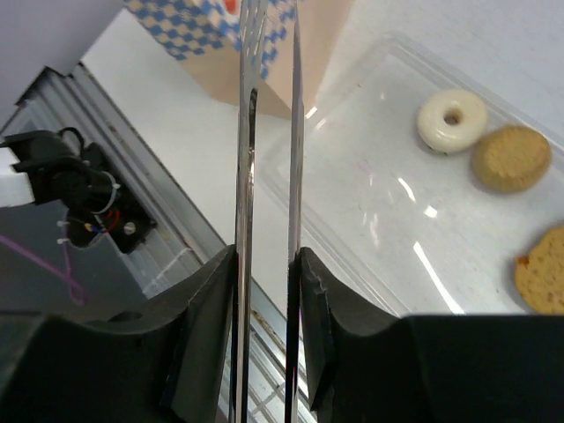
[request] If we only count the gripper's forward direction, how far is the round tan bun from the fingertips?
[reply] 0.169 meters
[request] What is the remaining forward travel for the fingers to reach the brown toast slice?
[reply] 0.071 meters
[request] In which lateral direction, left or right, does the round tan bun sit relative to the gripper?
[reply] right
